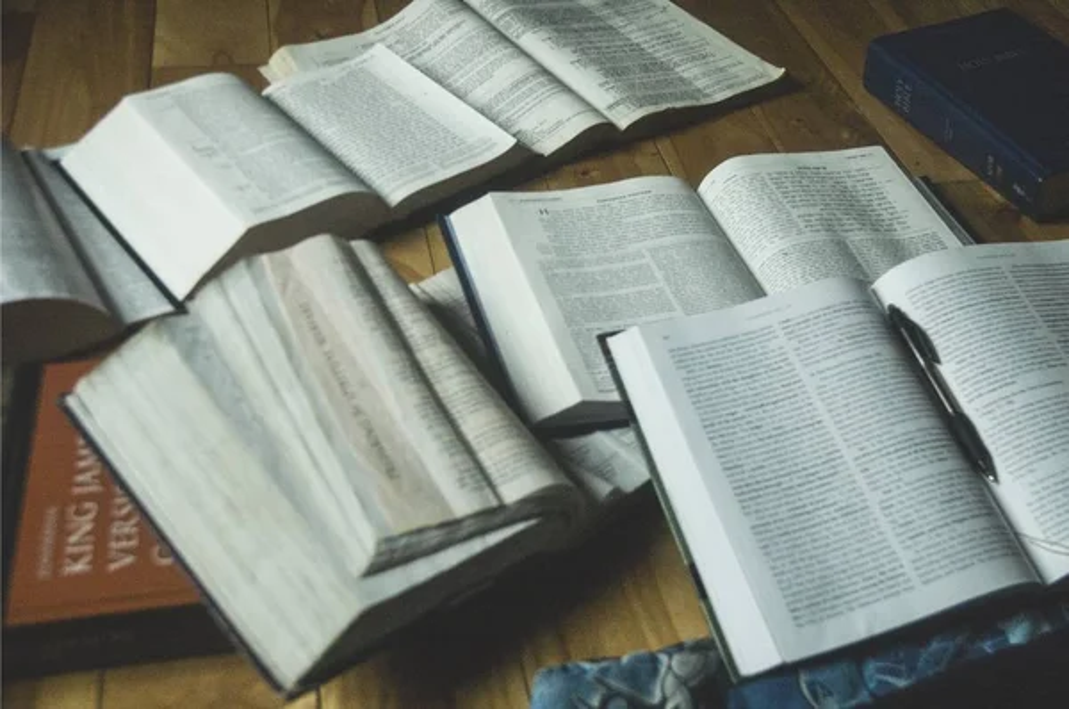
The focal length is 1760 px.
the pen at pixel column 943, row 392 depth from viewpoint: 1041mm
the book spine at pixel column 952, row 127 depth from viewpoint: 1340mm
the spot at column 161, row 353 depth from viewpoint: 980mm
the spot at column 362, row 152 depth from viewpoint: 1262mm
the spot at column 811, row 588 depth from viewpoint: 947mm
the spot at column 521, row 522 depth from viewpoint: 949mm
